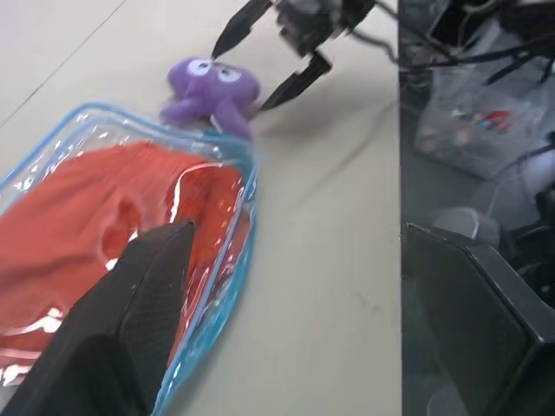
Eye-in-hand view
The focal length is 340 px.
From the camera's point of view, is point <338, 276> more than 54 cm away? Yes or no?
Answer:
no
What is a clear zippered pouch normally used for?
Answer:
Storing and protecting items
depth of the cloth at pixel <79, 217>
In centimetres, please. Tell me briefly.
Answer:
Maybe 25.5 cm.
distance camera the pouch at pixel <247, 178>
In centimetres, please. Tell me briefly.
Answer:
That's 30.9 cm.
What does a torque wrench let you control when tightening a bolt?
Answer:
The tightening torque applied
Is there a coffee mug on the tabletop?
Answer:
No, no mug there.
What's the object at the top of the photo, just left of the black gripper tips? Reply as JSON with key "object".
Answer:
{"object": "purple octopus-like toy"}
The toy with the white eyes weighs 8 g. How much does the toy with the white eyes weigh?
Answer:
It weighs 8 g.
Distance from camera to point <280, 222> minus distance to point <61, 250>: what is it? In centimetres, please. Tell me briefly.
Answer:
Looks like 5.2 cm.
